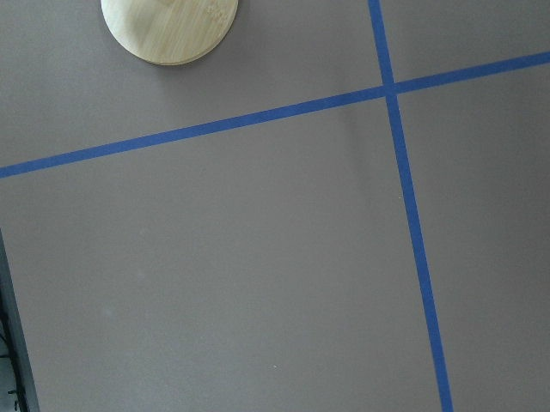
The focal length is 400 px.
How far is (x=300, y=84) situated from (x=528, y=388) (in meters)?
0.345

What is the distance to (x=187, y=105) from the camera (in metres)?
0.372

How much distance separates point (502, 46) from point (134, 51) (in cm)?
32.5

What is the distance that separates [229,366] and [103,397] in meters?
0.132

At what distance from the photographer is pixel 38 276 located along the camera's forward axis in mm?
394

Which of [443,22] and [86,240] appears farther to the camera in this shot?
[86,240]

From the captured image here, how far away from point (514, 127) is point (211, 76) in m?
0.272

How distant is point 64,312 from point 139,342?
8.2cm

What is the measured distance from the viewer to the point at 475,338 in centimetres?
36.1

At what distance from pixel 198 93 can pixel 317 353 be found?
26.6cm

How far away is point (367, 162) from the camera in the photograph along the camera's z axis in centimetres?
36.1

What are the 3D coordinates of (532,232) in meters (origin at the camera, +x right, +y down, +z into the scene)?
(0.227, 0.021, 0.352)

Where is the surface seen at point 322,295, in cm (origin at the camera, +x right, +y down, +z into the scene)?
(4.4, 8.1, 37.1)

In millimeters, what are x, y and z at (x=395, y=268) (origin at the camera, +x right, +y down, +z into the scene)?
(109, 55, 364)

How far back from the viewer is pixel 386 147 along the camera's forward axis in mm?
358

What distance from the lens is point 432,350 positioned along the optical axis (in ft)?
1.198

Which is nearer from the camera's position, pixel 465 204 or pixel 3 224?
pixel 465 204

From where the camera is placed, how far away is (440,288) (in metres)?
0.361

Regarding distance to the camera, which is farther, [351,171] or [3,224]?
[3,224]

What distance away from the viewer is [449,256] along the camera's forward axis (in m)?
0.359

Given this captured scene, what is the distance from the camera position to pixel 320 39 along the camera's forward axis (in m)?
0.358
